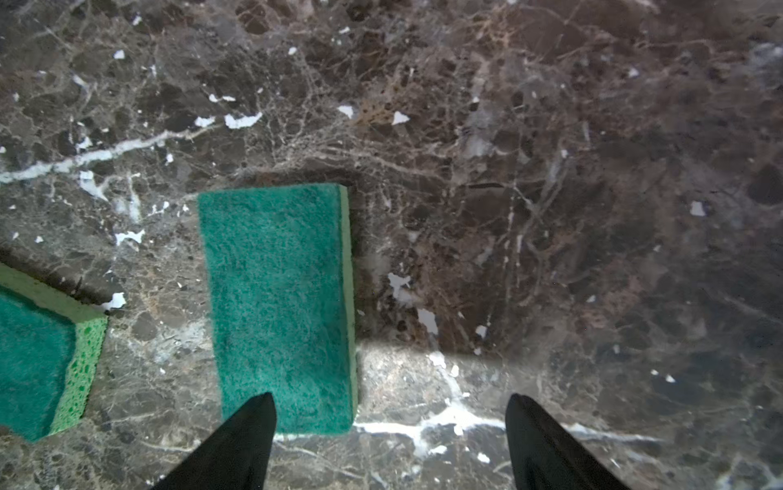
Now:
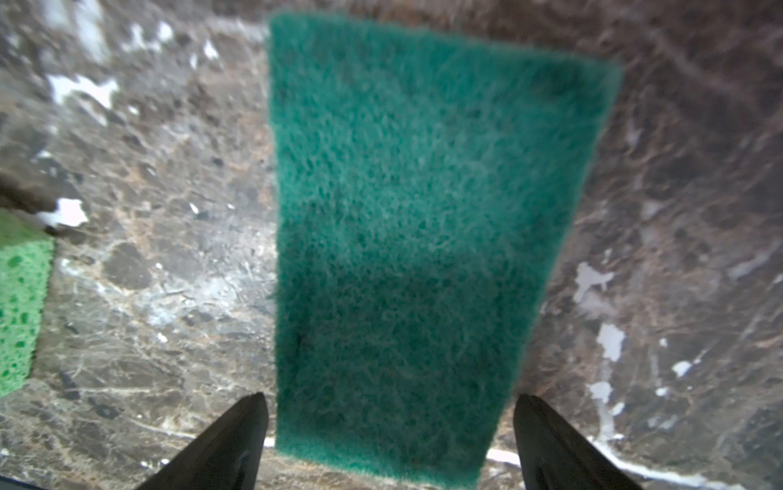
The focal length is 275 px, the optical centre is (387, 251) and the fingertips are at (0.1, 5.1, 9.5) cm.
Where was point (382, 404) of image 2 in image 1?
[276, 377]
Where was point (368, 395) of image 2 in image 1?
[267, 371]
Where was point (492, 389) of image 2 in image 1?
[331, 352]
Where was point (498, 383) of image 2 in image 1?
[334, 347]
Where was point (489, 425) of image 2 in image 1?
[340, 378]
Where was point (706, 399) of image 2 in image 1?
[510, 351]
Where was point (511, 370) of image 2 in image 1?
[338, 337]
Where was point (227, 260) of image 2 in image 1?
[197, 311]
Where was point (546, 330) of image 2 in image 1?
[385, 320]
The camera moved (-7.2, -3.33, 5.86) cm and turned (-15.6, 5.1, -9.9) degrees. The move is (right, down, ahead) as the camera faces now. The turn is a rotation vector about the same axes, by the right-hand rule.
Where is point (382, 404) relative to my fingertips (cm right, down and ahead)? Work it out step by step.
Match in image 1: (276, 377)
Lens distortion: small
With the camera's turn undone = (276, 377) rotated by (15.6, -5.1, 9.9) degrees = (242, 277)
Shift in x = 242 - 382 = -140 px
Pixels from centre = 242 - 387 = -145 px
Depth = (focal length * move right - pixels from centre * move ahead) / shift = (275 * (-7.2) - (-145) * 5.86) / (-140) = (-1980 - (-849.7)) / (-140) = -1130.3 / (-140) = 8.1 cm
Right of the camera ≈ -0.1 cm
Down from the camera ≈ 4.2 cm
Offset = (right, down, depth) - fingertips = (-0.1, 4.2, 8.1) - (0.1, 5.1, 9.5) = (-0.2, -0.9, -1.4) cm
If I closed now, would that point be between the fingertips? maybe
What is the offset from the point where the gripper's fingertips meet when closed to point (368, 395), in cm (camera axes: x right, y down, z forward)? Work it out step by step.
Match in image 1: (267, 371)
Lens distortion: small
With the camera's turn undone = (267, 371) rotated by (15.6, -5.1, 9.9) degrees = (234, 270)
Shift in x = 234 - 368 = -134 px
Pixels from centre = 234 - 387 = -153 px
Depth = (focal length * move right - pixels from centre * move ahead) / shift = (275 * (-7.2) - (-153) * 5.86) / (-134) = (-1980 - (-896.58)) / (-134) = -1083.42 / (-134) = 8.1 cm
Right of the camera ≈ -0.5 cm
Down from the camera ≈ 3.9 cm
Offset = (right, down, depth) - fingertips = (-0.5, 3.9, 8.1) - (0.1, 5.1, 9.5) = (-0.6, -1.2, -1.4) cm
If I closed now, would that point be between the fingertips? maybe
